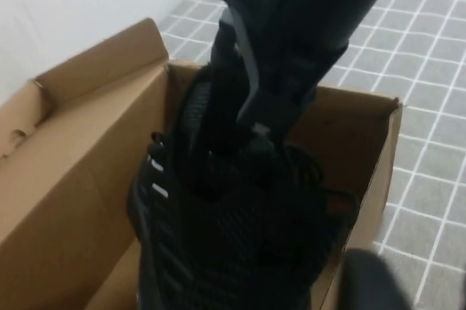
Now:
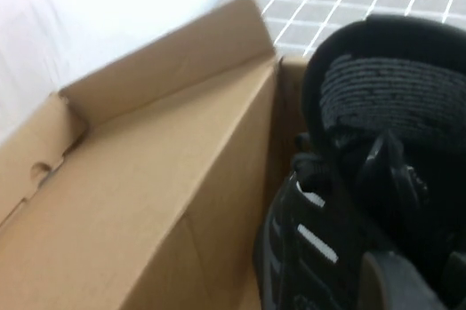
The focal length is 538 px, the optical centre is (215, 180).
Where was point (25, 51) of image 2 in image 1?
[7, 50]
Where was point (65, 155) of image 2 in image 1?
[37, 126]
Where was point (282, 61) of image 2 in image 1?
[170, 63]
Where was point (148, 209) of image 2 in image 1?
[65, 158]
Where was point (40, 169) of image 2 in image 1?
[18, 134]
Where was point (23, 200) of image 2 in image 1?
[4, 156]
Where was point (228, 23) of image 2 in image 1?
[137, 36]
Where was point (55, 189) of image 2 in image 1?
[24, 148]
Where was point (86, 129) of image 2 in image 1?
[52, 107]
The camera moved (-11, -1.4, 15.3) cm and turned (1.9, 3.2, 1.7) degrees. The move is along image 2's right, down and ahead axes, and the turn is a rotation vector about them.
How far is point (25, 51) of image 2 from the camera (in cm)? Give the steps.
Match in image 1: (7, 50)
Lens distortion: small
Corrected for the turn = (7, 50) rotated by (-1.9, -3.2, -1.7) degrees = (-30, 73)
Disparity in x = -30 − 25 = -55 px
Pixels from centre = -30 − 215 = -245 px
Depth = (focal length × move right − pixels from centre × move ahead) ÷ disparity = (538 × (-11) − (-245) × 15.3) ÷ (-55) = (-5918 − (-3748.5)) ÷ (-55) = -2169.5 ÷ (-55) = 39.4 cm
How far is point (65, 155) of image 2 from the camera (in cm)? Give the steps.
Match in image 1: (37, 126)
Lens distortion: small
Corrected for the turn = (37, 126) rotated by (-1.9, -3.2, -1.7) degrees = (2, 149)
Disparity in x = 2 − 65 = -63 px
Pixels from centre = 2 − 215 = -213 px
Depth = (focal length × move right − pixels from centre × move ahead) ÷ disparity = (538 × (-11) − (-213) × 15.3) ÷ (-63) = (-5918 − (-3258.9)) ÷ (-63) = -2659.1 ÷ (-63) = 42.2 cm
